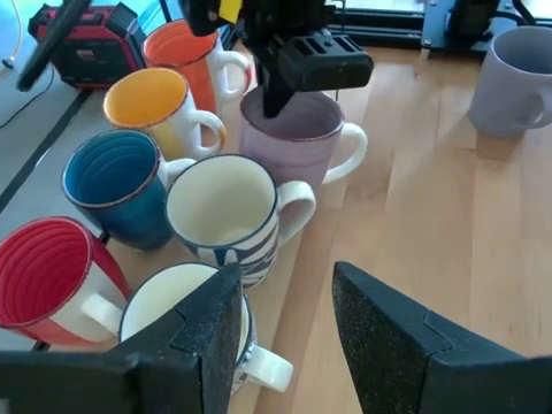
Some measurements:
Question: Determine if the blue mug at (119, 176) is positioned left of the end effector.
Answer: yes

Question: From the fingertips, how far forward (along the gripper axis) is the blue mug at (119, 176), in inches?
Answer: 9.9 in ahead.

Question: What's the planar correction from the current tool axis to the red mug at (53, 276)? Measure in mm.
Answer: To line the gripper up with the red mug at (53, 276) in its own frame, it should move 180 mm left and 105 mm down.

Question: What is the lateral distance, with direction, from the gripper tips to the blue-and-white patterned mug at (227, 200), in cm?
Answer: Probably 3.0 cm left.

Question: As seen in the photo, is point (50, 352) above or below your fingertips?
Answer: Point (50, 352) appears below the fingertips in the photo.

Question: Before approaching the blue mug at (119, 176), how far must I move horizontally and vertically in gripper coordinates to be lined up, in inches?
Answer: Move the gripper 5.5 in left and 1.4 in down.

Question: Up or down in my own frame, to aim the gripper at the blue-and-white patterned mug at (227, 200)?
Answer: Go down.

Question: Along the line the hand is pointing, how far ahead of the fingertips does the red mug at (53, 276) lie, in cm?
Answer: 18.1 cm from the fingertips.

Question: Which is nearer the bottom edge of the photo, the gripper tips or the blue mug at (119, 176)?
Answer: The gripper tips are nearer the bottom of the photo than the blue mug at (119, 176).

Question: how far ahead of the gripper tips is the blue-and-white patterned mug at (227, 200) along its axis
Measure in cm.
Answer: That'd be 17.7 cm.

